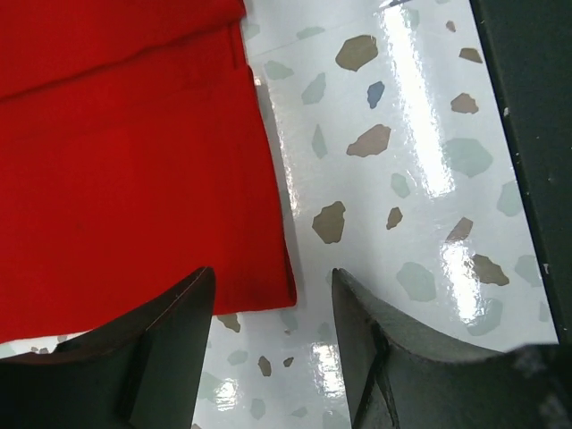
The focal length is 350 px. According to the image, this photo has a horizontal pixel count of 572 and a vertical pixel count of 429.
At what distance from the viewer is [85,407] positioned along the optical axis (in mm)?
55

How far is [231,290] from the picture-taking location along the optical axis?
0.560ft

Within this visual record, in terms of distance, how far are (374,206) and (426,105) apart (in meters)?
0.050

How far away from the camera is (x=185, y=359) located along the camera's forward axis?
10.5 cm

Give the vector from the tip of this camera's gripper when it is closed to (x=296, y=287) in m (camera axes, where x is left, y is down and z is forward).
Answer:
(-0.010, 0.009, 0.018)

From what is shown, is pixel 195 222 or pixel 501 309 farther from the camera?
pixel 195 222

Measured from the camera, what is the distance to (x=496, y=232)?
14.8 centimetres

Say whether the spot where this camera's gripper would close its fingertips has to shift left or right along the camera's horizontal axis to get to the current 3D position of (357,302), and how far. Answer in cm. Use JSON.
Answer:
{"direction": "right", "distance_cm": 2.7}

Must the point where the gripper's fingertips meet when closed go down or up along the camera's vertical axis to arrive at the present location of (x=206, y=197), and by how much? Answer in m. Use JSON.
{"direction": "up", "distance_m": 0.034}

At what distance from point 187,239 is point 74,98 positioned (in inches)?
3.78

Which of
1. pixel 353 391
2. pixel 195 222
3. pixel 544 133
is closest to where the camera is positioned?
pixel 353 391

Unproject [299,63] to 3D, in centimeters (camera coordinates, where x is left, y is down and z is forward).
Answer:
(-0.4, -7.2, 16.1)

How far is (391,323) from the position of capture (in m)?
0.088

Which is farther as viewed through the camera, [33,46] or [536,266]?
[33,46]

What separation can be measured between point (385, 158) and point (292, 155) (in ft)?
0.139

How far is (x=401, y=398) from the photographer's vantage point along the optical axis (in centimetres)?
6.1

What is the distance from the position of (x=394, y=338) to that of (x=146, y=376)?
0.182 ft

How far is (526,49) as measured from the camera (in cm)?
14.0

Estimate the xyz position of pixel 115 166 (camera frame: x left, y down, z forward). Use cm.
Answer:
(9.1, -2.6, 18.0)

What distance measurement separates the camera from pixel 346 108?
6.22 inches

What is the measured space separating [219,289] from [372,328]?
10.4 cm

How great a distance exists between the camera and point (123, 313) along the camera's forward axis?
0.602 feet

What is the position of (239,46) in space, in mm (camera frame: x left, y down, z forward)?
(25, -82, 165)

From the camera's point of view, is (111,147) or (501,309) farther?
(111,147)

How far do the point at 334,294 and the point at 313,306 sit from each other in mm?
27

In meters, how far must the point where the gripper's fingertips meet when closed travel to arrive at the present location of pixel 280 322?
0.034

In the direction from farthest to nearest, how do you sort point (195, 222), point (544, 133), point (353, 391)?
point (195, 222)
point (544, 133)
point (353, 391)
